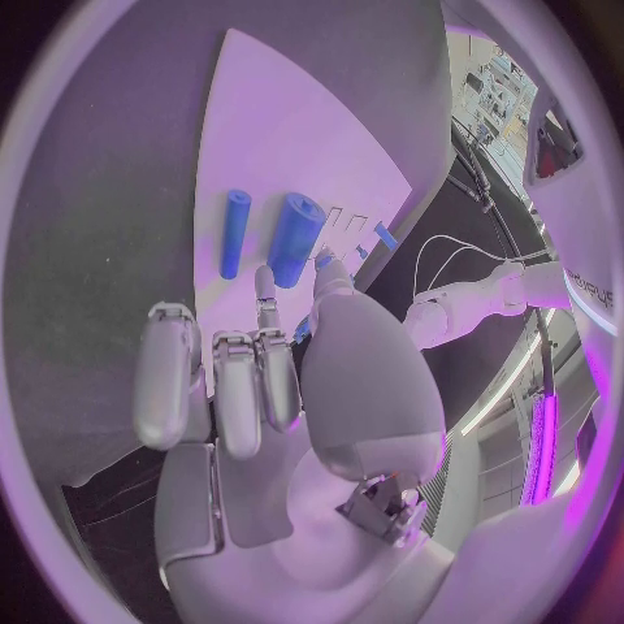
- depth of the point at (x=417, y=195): 35.0 cm
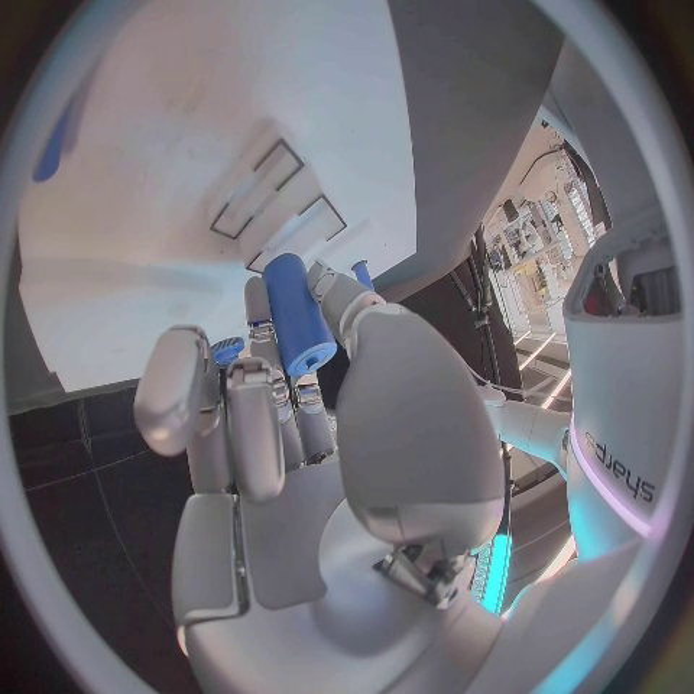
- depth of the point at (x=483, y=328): 63.5 cm
